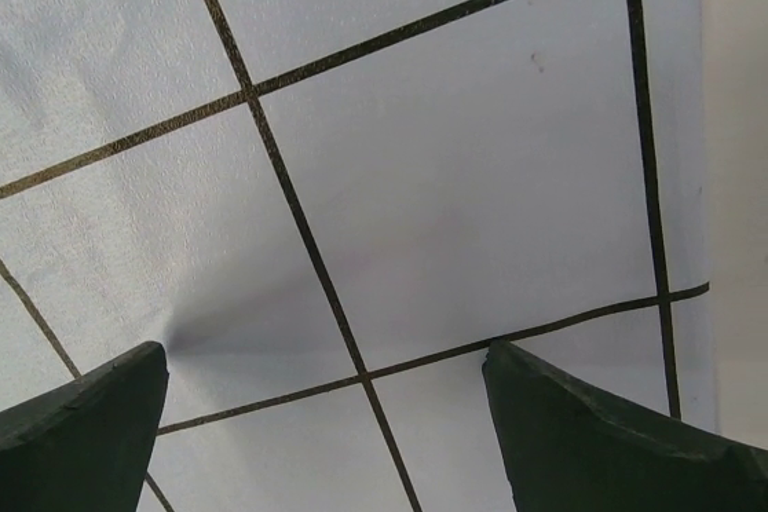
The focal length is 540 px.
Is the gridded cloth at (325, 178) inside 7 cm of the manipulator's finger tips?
yes
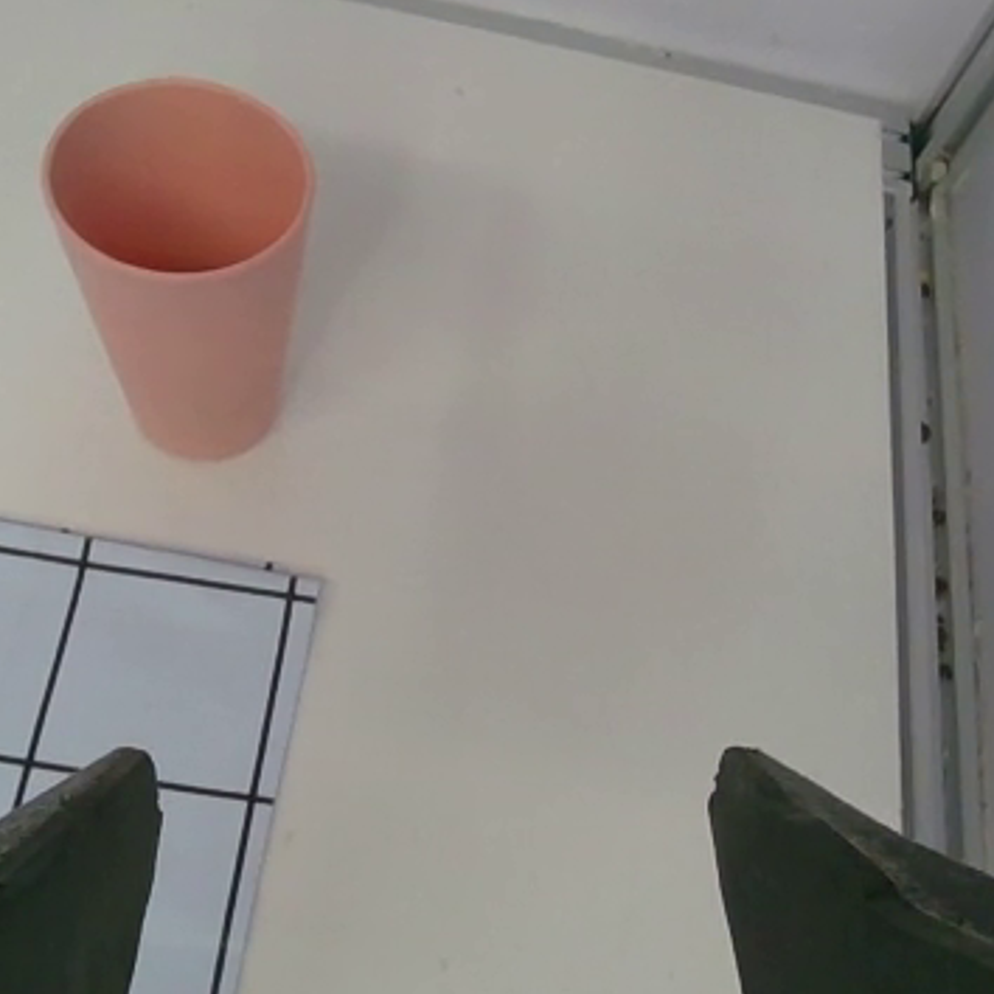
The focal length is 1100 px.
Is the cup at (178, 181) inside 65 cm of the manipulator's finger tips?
yes
